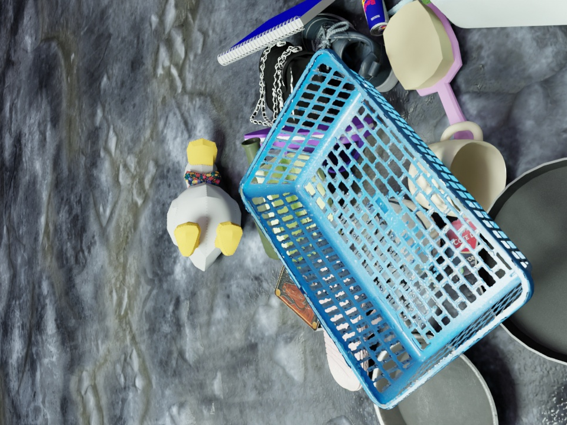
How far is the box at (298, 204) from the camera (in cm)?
84.3
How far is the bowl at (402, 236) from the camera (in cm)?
74.7
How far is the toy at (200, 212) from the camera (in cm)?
107.0
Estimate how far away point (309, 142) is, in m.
0.84
